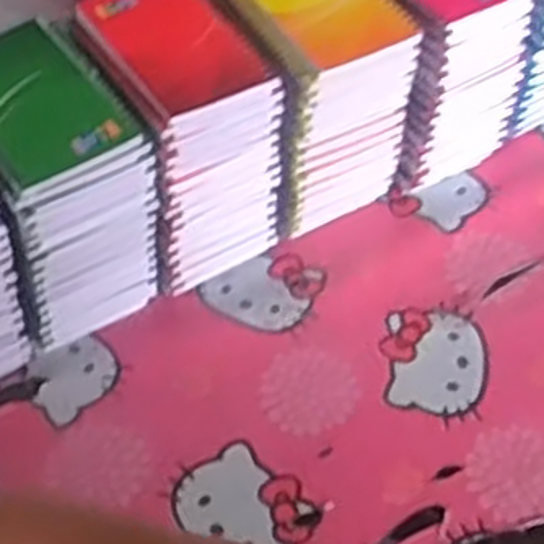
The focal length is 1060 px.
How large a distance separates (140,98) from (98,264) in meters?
0.12

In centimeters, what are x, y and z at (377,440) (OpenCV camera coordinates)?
(6.7, 10.8, 71.0)

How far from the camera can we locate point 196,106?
0.67 meters

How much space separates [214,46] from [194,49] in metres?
0.01

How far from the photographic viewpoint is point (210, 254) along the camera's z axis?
2.501 ft

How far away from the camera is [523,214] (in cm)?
83.3

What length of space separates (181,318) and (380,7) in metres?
0.26

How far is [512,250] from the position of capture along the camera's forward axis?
2.655ft

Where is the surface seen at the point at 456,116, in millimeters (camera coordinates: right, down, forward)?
(137, -116, 795)

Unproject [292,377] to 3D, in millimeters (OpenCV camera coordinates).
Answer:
(13, 70, 734)

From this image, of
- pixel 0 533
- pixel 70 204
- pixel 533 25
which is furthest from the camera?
pixel 533 25

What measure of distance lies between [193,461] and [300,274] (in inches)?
6.48

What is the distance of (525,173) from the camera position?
2.807 ft

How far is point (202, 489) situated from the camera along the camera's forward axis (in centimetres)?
67.8

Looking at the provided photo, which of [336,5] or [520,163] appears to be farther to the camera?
[520,163]

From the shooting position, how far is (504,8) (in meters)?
0.76

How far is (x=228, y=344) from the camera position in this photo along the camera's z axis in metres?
0.74

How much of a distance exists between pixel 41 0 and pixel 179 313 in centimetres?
28.8

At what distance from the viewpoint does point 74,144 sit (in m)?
0.62

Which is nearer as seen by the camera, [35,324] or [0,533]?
[0,533]

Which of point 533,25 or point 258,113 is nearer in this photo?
point 258,113

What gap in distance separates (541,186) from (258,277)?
0.24 m

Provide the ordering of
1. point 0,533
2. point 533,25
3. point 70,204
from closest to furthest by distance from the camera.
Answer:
1. point 0,533
2. point 70,204
3. point 533,25
